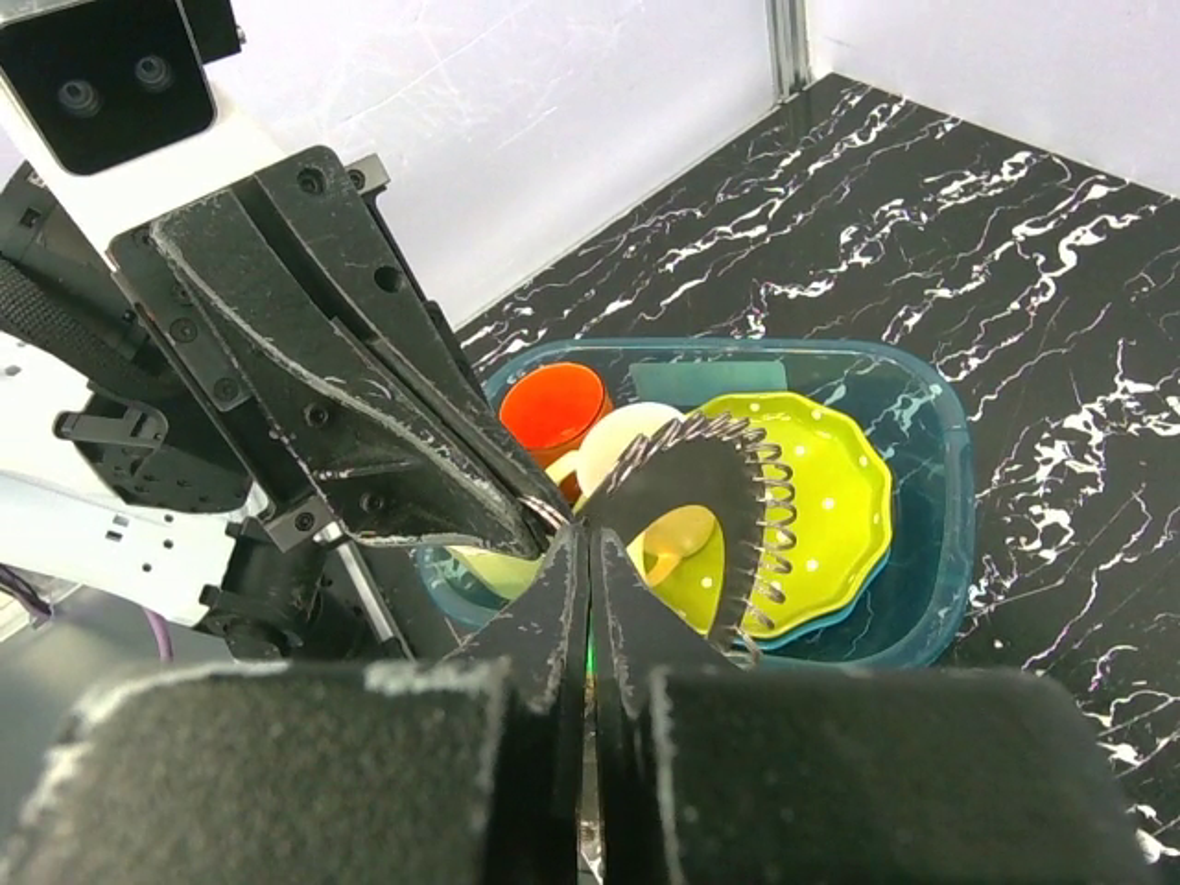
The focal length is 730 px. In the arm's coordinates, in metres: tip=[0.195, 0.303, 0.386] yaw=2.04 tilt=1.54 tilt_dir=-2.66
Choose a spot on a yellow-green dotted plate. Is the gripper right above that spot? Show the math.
Yellow-green dotted plate: pixel (841, 478)
Going straight down, the gripper lands at: (773, 847)
Error right in the picture ≈ 0.085 m
Error up in the picture ≈ 0.223 m
Picture right, in the arm's axes = (cos(yaw), sin(yaw)) = (cos(2.04), sin(2.04)) = (-0.452, 0.892)
Picture up, in the arm's axes = (-sin(yaw), cos(yaw)) = (-0.892, -0.452)
Move = error right · picture right + error up · picture up = 0.085 · (-0.452, 0.892) + 0.223 · (-0.892, -0.452) = (-0.237, -0.025) m
Target = tip + move = (0.195, 0.303) + (-0.237, -0.025) = (-0.042, 0.278) m
Length of the move = √((-0.237)² + (-0.025)²) = 0.238 m
Lined up (within 0.02 m)? 0.238 ≥ 0.02, so no
